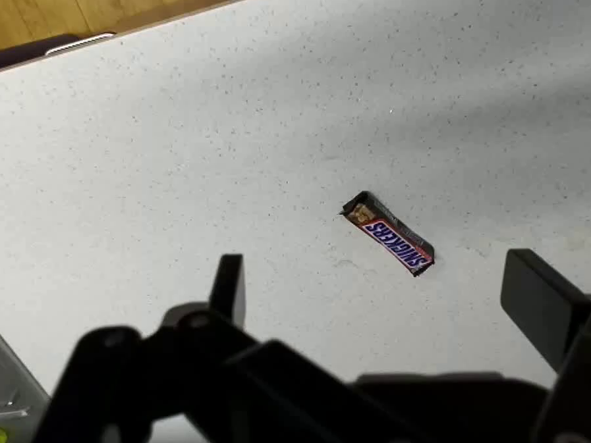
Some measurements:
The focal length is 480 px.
Which of the speckled white countertop near 153,168 and pixel 254,56 is at the front, depth-wise? Answer: pixel 254,56
Which of pixel 580,58 and pixel 218,261 is at the front, depth-wise? Answer: pixel 580,58
Which of pixel 45,371 and pixel 104,436 is at the front, depth-wise? Answer: pixel 104,436
Which of pixel 155,209 and pixel 452,97 is at the front, depth-wise? Answer: pixel 452,97
What is the distance between pixel 155,209 and the speckled white countertop near 153,168, measured point to point? In cm, please. Leave out the unit. Answer: 5.2
